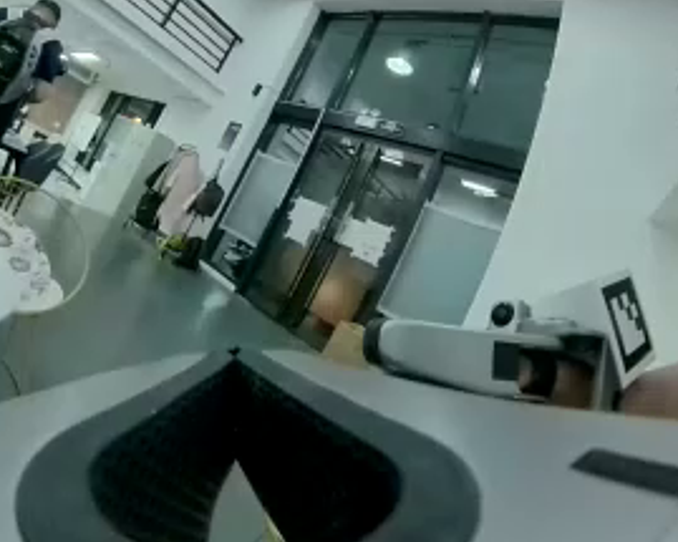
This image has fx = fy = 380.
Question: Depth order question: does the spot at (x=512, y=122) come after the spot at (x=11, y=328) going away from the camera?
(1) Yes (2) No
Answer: 1

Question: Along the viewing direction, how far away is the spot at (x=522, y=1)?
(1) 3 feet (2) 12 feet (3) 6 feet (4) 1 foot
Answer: 2

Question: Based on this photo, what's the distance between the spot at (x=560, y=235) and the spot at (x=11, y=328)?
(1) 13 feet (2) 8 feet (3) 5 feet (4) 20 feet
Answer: 1

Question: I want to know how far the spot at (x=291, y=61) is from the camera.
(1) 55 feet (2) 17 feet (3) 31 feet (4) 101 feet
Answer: 2

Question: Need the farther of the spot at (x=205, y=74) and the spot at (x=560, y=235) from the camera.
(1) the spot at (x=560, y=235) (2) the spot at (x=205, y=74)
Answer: 2

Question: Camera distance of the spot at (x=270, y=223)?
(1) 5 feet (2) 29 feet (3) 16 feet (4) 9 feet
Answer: 3

